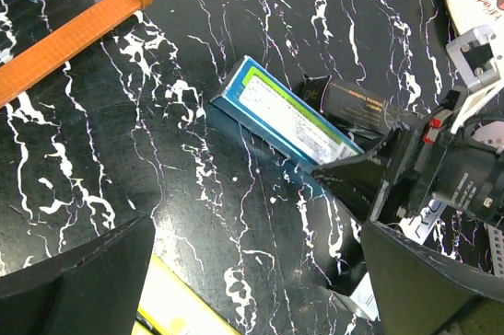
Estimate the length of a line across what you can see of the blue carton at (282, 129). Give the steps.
Real span ~ 5.1 cm
Opposite edges: (272, 144), (303, 102)
Span in the image = sqrt((303 - 272)**2 + (144 - 102)**2) = 52 px
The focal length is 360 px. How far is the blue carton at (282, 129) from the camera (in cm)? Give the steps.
Depth = focal length * real span / span in the image = 360 * 5.1 / 52 = 35.3 cm
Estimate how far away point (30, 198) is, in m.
0.29
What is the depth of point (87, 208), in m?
0.30
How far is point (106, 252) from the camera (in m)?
0.10
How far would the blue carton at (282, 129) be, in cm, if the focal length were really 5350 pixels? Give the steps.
Depth = focal length * real span / span in the image = 5350 * 5.1 / 52 = 524.7 cm
